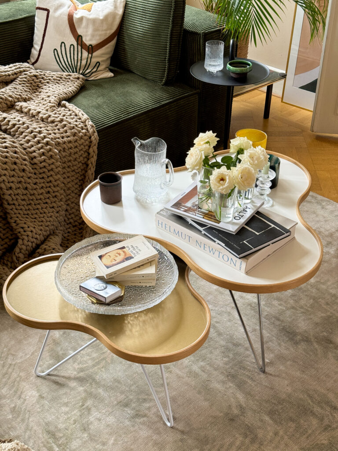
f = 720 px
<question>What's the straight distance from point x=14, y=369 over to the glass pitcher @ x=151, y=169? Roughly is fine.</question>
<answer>0.8 meters</answer>
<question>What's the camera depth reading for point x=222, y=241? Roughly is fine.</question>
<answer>About 2.0 meters from the camera.</answer>
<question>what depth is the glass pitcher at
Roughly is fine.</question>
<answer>2.3 meters or so.</answer>
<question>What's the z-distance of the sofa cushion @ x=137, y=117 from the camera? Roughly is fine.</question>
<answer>It's about 2.9 meters away.</answer>
